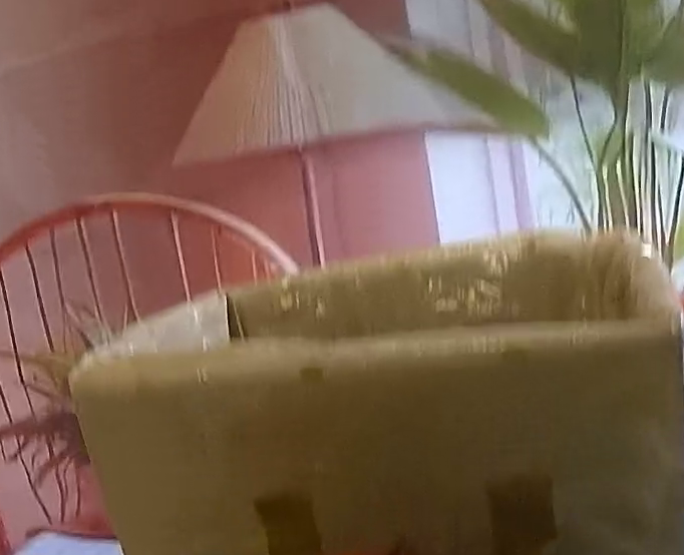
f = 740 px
Estimate the camera's range to pixel (601,508). [centimeters] 29.5 cm.
Estimate the camera's range to pixel (439,207). [centimeters] 65.8 cm.
Estimate the camera's range to pixel (522,415). [centimeters] 29.6 cm.
Estimate the camera's range to pixel (652,479). [centimeters] 28.7 cm.
Estimate the camera's range to pixel (8,321). [centimeters] 67.8 cm.
Estimate the camera's range to pixel (529,538). [centimeters] 30.7 cm.
In this picture, how far from the camera is pixel (51,155) (centimeters)? 65.1 cm.
If you measured straight from pixel (8,321) to pixel (522,415) with a ruler, what would you get (centimeters)? 55.3 cm.
